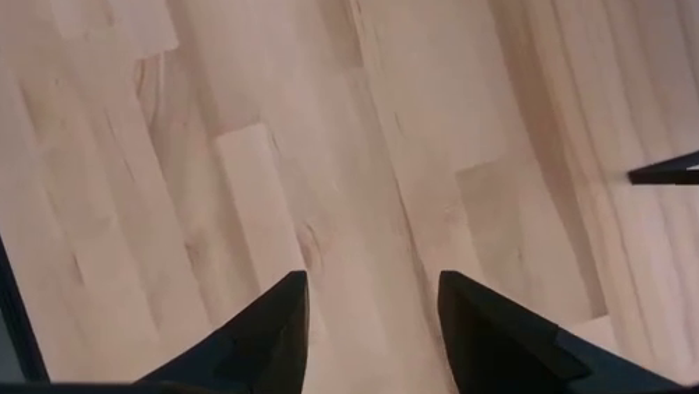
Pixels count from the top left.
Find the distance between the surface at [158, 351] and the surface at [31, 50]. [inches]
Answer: It comes to 10.7in.
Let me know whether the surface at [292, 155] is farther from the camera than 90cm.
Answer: no
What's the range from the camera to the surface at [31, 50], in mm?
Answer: I'd say 367mm.
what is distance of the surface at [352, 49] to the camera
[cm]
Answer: The camera is 37.1cm from the surface at [352, 49].
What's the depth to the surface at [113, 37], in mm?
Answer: I'd say 367mm.
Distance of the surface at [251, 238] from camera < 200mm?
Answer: no
